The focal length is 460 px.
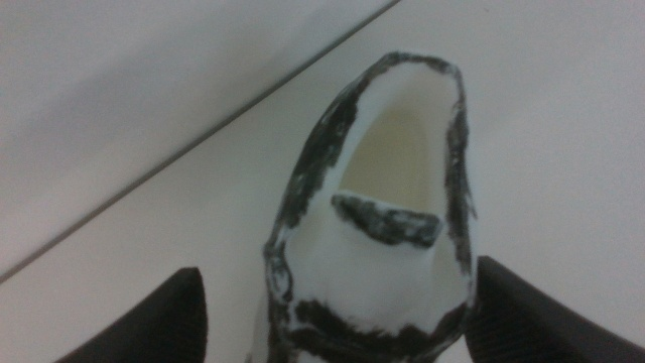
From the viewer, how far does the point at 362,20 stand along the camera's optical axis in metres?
0.202

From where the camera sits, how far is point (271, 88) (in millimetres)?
194

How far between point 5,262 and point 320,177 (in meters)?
0.140

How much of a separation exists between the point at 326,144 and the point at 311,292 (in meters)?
0.060

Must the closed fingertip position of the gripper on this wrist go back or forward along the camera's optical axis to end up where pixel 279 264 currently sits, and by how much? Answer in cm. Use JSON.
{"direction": "back", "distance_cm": 1.9}

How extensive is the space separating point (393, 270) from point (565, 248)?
0.103 metres

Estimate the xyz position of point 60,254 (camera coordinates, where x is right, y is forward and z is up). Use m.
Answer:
(-0.102, 0.176, -0.027)

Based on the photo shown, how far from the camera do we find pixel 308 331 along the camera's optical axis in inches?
3.81

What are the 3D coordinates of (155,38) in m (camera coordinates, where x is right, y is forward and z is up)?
(-0.057, 0.151, 0.048)

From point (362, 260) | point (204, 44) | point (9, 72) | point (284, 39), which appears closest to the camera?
point (362, 260)

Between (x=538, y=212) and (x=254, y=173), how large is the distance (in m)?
0.110

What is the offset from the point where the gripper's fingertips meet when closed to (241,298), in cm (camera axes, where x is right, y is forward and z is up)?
(-3.6, 5.0, -1.4)

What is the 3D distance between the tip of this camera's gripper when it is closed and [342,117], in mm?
62

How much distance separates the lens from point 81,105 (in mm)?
151

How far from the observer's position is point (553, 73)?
186mm

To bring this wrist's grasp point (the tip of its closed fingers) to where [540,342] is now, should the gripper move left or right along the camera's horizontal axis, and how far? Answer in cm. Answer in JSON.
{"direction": "right", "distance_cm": 3.5}

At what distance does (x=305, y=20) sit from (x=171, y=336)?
0.138 metres

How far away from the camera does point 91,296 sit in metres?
0.171

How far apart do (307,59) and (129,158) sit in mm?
85

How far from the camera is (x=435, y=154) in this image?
6.39 inches

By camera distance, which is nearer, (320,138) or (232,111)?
(320,138)

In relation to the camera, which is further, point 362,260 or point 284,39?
point 284,39

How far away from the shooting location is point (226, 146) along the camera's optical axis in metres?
0.183

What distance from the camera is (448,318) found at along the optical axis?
12.5 cm

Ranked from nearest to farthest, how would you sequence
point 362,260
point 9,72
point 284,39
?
point 362,260, point 9,72, point 284,39

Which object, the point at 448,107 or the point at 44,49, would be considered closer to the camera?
the point at 44,49

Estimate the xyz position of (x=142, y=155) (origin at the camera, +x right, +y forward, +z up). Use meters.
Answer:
(-0.074, 0.184, 0.011)
